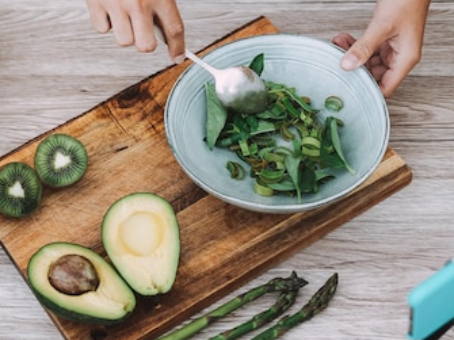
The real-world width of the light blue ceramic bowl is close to 0.20 m.
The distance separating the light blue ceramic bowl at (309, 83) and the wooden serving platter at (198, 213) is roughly 0.17 m.
